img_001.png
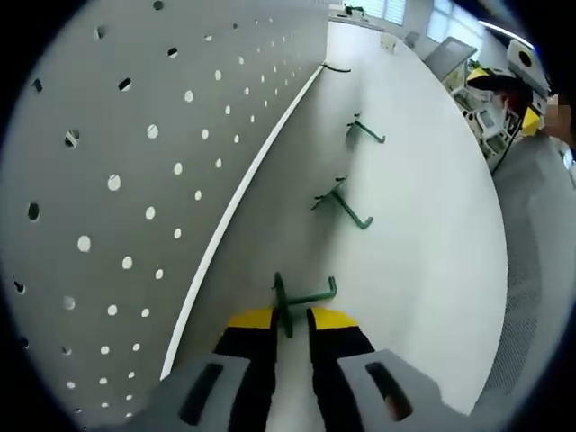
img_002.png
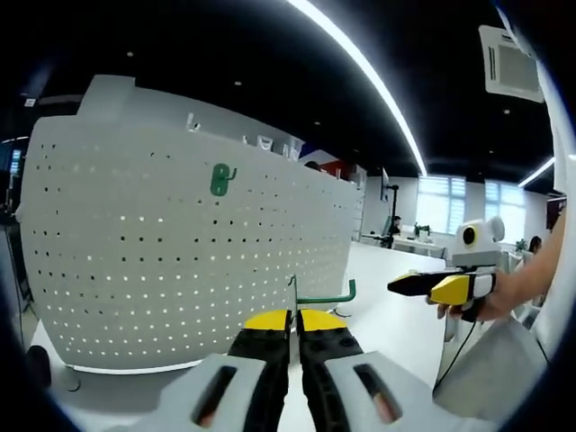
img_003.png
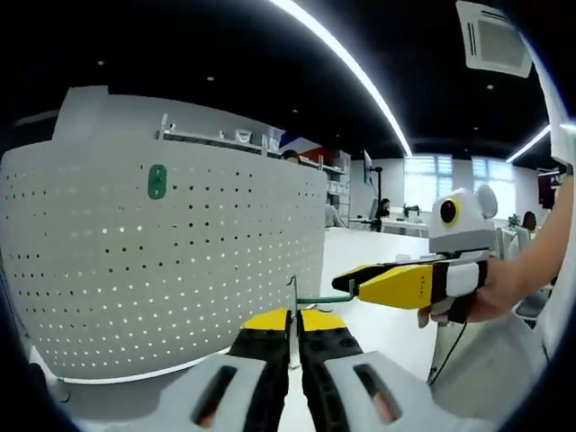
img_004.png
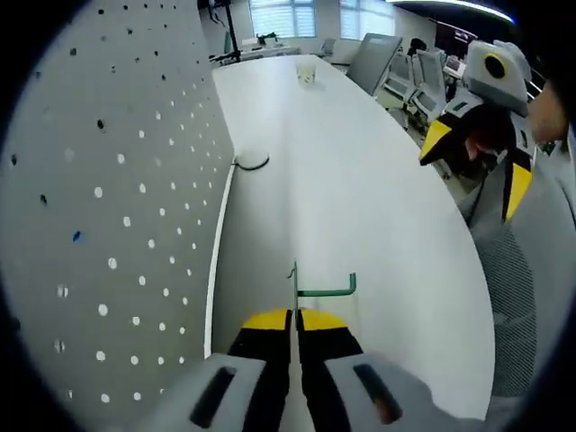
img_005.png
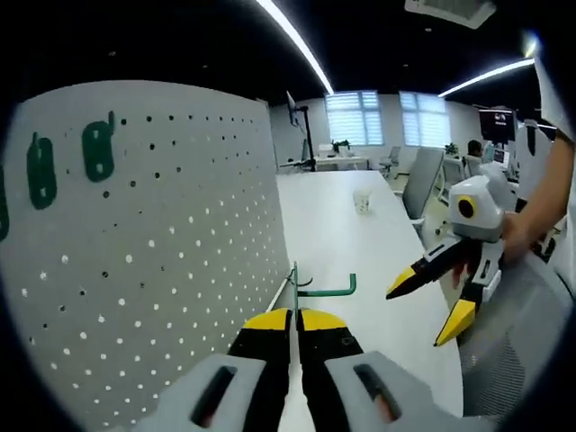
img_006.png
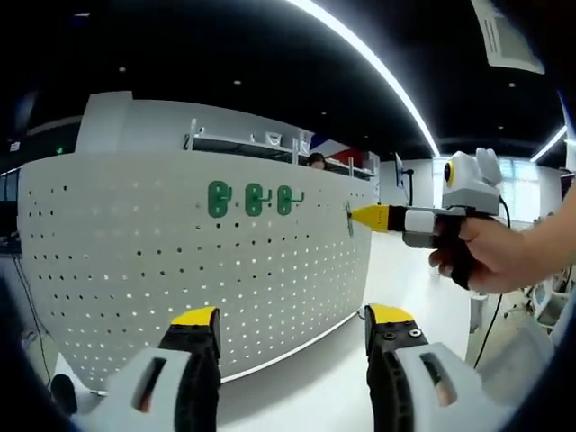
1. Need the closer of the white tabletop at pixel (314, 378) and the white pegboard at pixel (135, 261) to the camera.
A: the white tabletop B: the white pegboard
B
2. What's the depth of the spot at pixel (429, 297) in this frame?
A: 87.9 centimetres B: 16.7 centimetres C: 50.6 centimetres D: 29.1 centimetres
C
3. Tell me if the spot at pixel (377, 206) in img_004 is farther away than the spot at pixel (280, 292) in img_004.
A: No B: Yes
B
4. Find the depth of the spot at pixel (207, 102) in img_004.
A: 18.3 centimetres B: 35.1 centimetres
A
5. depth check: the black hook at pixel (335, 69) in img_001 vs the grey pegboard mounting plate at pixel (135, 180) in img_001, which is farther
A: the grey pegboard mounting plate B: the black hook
B
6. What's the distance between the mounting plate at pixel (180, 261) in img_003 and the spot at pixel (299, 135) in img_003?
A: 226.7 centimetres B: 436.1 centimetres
B
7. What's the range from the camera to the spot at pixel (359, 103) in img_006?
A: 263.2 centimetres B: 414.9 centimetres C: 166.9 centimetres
A
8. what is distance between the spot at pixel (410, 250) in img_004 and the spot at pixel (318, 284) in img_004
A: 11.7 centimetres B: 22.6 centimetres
A
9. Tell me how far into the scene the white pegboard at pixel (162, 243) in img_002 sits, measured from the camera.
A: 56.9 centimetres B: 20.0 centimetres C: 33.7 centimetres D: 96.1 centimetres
B
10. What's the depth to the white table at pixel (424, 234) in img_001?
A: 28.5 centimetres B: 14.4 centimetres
B
